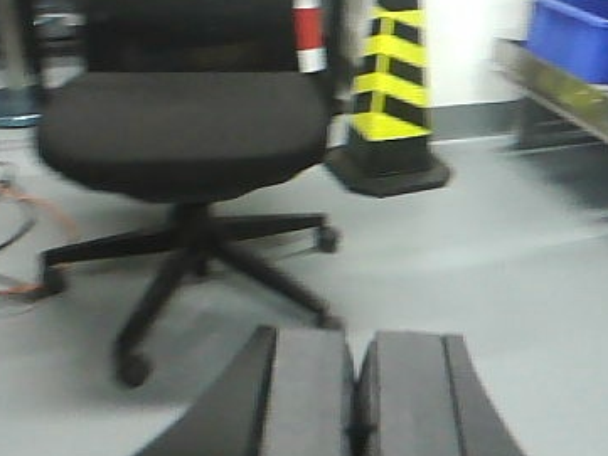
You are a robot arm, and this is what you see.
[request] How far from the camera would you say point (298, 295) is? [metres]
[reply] 1.71 m.
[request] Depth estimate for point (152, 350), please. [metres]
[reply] 1.63 m.
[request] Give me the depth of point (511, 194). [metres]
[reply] 2.30 m.
